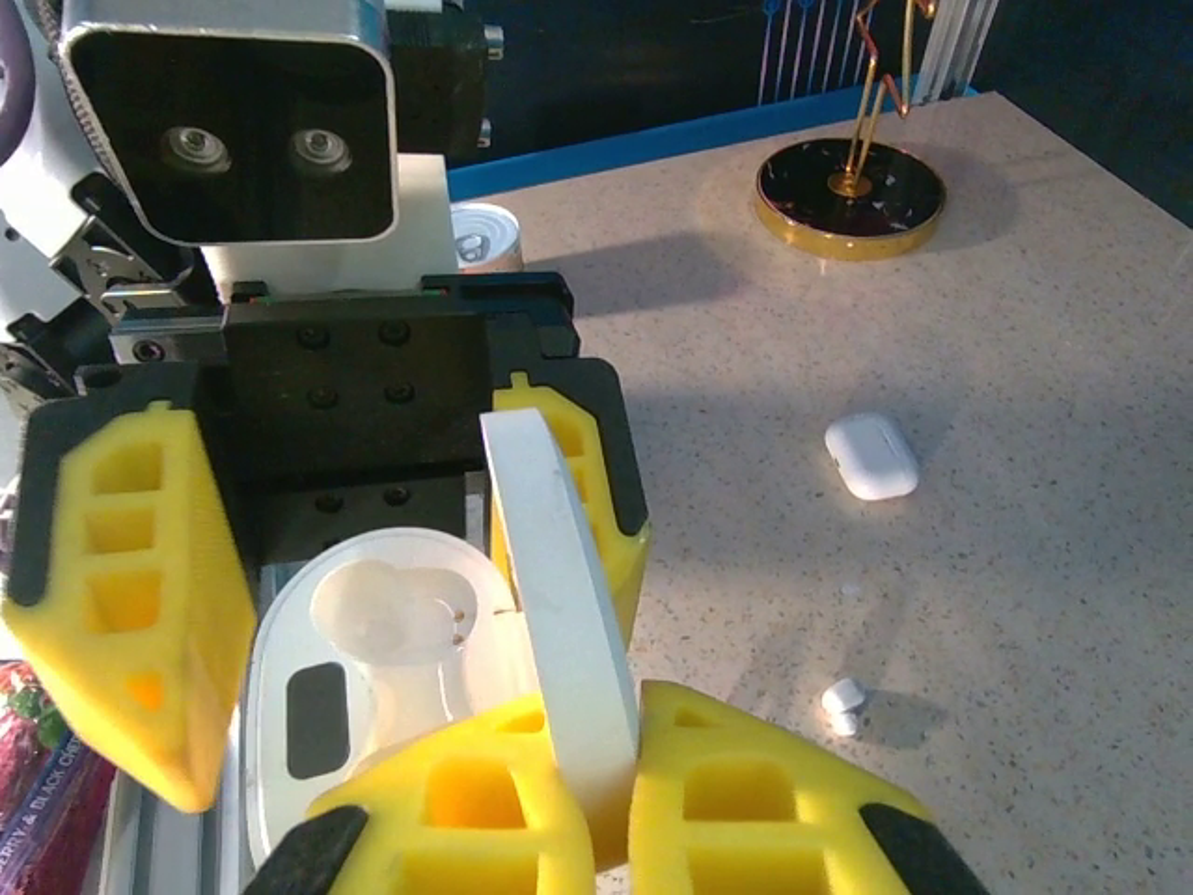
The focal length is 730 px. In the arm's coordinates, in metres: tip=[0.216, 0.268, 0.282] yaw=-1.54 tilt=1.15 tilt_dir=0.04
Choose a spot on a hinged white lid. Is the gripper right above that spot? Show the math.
Hinged white lid: at (550, 560)
Spot straight below the gripper: (610, 726)
Error right in the image ≈ -0.006 m
Error up in the image ≈ 0.009 m
Image right, in the arm's axes = (cos(yaw), sin(yaw)) = (cos(-1.54), sin(-1.54)) = (0.031, -1.000)
Image up, in the arm's axes = (-sin(yaw), cos(yaw)) = (1.000, 0.031)
Move = error right × image right + error up × image up = -0.006 × (0.031, -1.000) + 0.009 × (1.000, 0.031) = (0.009, 0.006) m
Target = tip + move = (0.216, 0.268) + (0.009, 0.006) = (0.225, 0.274) m
Distance to move = √(0.009² + 0.006²) = 0.011 m
Lined up (within 0.02 m)? 0.011 < 0.02, so yes
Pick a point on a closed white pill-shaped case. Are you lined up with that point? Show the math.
Closed white pill-shaped case: at (871, 455)
Spot straight below the gripper: (610, 726)
Error right in the image ≈ 0.154 m
Error up in the image ≈ 0.243 m
Image right, in the arm's axes = (cos(yaw), sin(yaw)) = (cos(-1.54), sin(-1.54)) = (0.031, -1.000)
Image up, in the arm's axes = (-sin(yaw), cos(yaw)) = (1.000, 0.031)
Move = error right × image right + error up × image up = 0.154 × (0.031, -1.000) + 0.243 × (1.000, 0.031) = (0.248, -0.146) m
Target = tip + move = (0.216, 0.268) + (0.248, -0.146) = (0.464, 0.122) m
Distance to move = √(0.248² + (-0.146)²) = 0.288 m
Lined up (within 0.02 m)? 0.288 ≥ 0.02, so no
